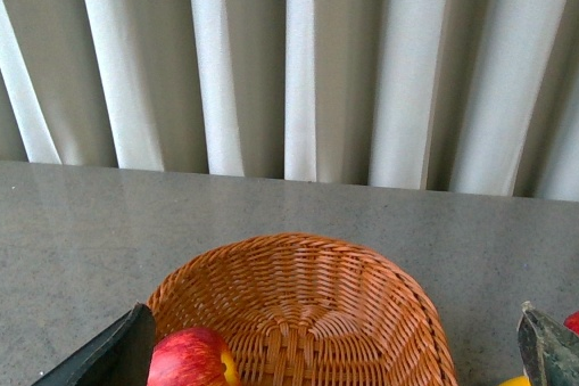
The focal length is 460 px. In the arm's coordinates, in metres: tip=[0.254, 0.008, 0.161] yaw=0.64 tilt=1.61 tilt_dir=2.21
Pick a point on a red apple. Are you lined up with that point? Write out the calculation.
Red apple: pixel (190, 379)
Going straight down, the gripper lands: below the image
Gap right in the image ~ -0.066 m
Gap up in the image ~ 0.123 m
Image right, in the arm's axes = (cos(yaw), sin(yaw)) = (cos(0.64), sin(0.64)) = (0.802, 0.597)
Image up, in the arm's axes = (-sin(yaw), cos(yaw)) = (-0.597, 0.802)
Move = gap right * image right + gap up * image up = -0.066 * (0.802, 0.597) + 0.123 * (-0.597, 0.802) = (-0.126, 0.059) m
New position = tip + move = (0.254, 0.008) + (-0.126, 0.059) = (0.128, 0.067) m
Distance to move = sqrt((-0.126)**2 + 0.059**2) = 0.139 m
Lined up (within 0.02 m)? 0.139 >= 0.02, so no
